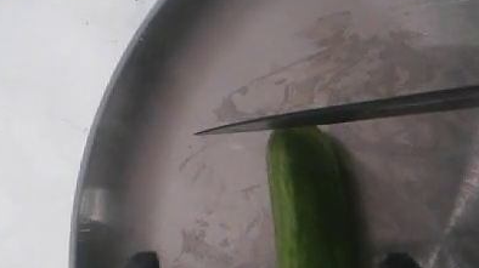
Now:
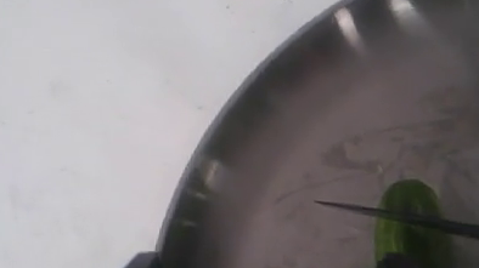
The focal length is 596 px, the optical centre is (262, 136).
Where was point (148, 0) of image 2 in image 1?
[20, 35]
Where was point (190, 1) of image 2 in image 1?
[57, 25]
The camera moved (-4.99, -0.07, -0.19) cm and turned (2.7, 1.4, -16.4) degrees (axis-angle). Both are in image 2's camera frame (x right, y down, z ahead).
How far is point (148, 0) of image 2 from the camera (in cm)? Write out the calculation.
Match in image 1: (20, 35)
Lens distortion: small
Without the rotation = (20, 35) rotated by (-2.7, -1.4, 16.4) degrees = (40, -4)
Parallax in x = 40 - 148 = -108 px
Pixels from centre = 40 - 262 = -222 px
Depth = (focal length * move right - pixels from centre * move ahead) / parallax = (596 * (-4.99) - (-222) * (-0.19)) / (-108) = (-2974.04 - 42.18) / (-108) = -3016.22 / (-108) = 27.9 cm
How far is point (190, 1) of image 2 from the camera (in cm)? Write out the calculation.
Match in image 1: (57, 25)
Lens distortion: small
Without the rotation = (57, 25) rotated by (-2.7, -1.4, 16.4) degrees = (79, -2)
Parallax in x = 79 - 190 = -111 px
Pixels from centre = 79 - 262 = -183 px
Depth = (focal length * move right - pixels from centre * move ahead) / parallax = (596 * (-4.99) - (-183) * (-0.19)) / (-111) = (-2974.04 - 34.77) / (-111) = -3008.81 / (-111) = 27.1 cm
